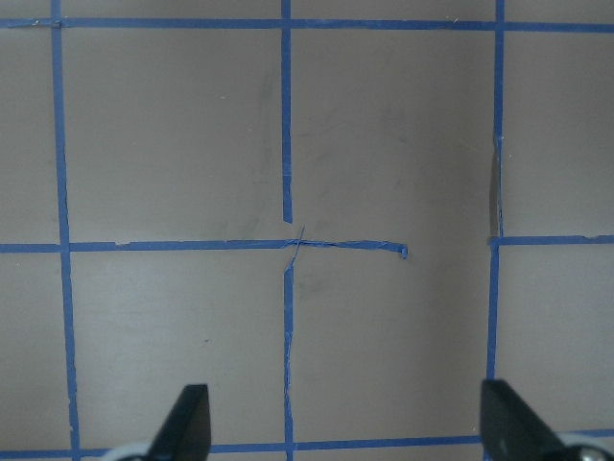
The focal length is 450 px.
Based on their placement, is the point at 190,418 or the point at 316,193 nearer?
the point at 190,418

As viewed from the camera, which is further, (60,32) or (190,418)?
(60,32)

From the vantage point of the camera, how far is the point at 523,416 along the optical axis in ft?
0.393

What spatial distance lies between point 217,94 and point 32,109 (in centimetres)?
19.9

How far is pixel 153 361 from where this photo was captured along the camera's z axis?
0.509 m

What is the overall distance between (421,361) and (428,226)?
160 mm

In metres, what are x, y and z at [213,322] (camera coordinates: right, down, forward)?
(-0.108, 0.103, 0.509)

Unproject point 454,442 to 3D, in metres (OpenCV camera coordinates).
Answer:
(0.176, 0.254, 0.537)

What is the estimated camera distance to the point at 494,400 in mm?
134

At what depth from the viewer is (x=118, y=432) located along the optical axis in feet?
1.689

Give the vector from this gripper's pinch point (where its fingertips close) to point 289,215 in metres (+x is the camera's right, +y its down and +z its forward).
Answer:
(-0.034, -0.076, 0.342)

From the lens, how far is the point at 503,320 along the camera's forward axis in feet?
1.728

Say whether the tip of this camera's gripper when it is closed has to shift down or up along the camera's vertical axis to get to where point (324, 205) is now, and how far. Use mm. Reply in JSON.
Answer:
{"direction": "up", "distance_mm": 88}

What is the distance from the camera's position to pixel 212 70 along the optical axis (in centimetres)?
48.4

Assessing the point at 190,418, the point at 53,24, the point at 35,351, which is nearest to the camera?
the point at 190,418

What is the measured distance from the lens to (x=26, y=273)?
1.617 feet

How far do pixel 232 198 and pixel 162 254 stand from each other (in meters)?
0.101

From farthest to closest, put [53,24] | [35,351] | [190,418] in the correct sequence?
[35,351] → [53,24] → [190,418]

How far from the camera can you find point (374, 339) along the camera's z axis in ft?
1.708

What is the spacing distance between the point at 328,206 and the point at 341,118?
0.098 m

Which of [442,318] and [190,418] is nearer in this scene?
[190,418]

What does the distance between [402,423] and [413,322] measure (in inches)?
4.86

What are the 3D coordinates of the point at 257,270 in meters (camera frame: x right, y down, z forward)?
(-0.058, 0.043, 0.506)

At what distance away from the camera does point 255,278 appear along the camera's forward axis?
0.507 metres

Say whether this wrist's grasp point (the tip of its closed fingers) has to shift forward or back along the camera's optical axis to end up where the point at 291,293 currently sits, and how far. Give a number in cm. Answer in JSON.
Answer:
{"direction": "forward", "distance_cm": 35.0}

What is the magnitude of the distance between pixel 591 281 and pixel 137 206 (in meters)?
0.534

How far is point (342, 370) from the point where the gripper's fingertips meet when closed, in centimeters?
37.7
